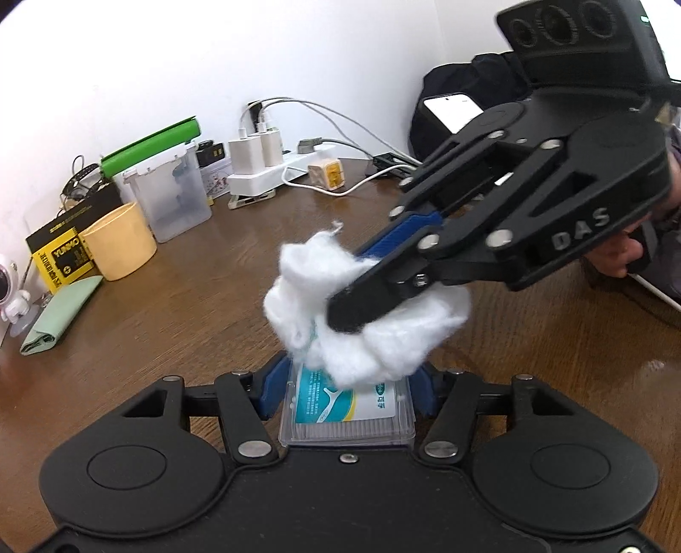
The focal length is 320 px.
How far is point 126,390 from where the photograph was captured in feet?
0.568

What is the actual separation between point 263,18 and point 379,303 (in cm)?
70.2

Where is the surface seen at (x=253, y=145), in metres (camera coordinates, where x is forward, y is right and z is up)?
(0.397, -0.132, 0.186)

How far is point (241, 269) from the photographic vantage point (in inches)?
11.08

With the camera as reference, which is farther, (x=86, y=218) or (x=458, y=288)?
(x=86, y=218)

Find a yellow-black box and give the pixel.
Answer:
[59,255]

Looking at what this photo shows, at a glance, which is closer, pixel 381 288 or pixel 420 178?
pixel 381 288

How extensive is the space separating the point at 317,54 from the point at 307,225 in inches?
21.09

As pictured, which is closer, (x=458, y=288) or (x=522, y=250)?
(x=522, y=250)

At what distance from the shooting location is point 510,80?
659 mm

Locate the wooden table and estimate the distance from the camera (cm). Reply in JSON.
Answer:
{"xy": [191, 297], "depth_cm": 25.6}

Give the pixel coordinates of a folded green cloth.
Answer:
[59,314]

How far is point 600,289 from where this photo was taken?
173 millimetres

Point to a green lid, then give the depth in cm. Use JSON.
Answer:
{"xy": [153, 147], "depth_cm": 32.6}

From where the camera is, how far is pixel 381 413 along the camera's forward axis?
0.359 ft

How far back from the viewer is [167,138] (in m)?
0.335

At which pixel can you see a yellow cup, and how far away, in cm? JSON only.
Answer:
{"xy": [119, 242], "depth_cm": 30.9}

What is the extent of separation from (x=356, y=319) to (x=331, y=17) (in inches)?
31.67

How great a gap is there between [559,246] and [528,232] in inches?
0.47

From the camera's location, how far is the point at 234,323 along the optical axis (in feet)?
0.713

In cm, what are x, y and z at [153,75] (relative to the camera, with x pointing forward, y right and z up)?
(40.0, -35.0, 36.7)

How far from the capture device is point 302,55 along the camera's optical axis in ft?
1.892

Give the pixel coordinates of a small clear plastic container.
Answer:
(349,418)
